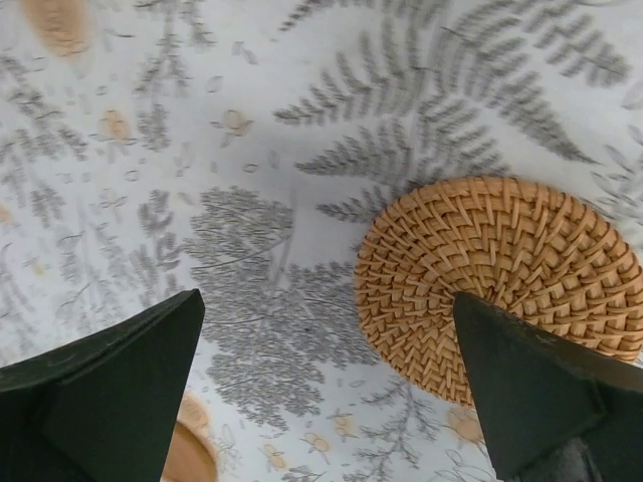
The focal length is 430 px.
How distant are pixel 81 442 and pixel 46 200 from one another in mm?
210

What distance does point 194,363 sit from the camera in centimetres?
25.9

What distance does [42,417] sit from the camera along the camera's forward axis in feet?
0.227

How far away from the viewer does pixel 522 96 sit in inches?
4.67

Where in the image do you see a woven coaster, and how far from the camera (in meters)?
(504, 270), 0.138 meters

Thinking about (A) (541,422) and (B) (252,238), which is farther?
(B) (252,238)

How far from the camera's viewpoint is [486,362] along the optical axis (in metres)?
0.116

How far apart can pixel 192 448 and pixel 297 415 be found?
0.112 m

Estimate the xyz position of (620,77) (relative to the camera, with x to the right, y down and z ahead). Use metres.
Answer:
(0.076, -0.041, 0.107)

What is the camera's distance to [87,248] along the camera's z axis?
252 mm

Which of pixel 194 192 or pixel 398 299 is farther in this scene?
pixel 194 192

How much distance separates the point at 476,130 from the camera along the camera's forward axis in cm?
12.8

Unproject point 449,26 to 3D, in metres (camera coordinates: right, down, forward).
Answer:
(0.036, -0.060, 0.119)

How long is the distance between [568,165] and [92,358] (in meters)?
0.130

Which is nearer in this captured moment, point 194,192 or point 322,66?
point 322,66

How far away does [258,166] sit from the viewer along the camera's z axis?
0.170 m

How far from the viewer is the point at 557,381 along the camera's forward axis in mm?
80

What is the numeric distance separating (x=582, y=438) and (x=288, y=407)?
0.187m
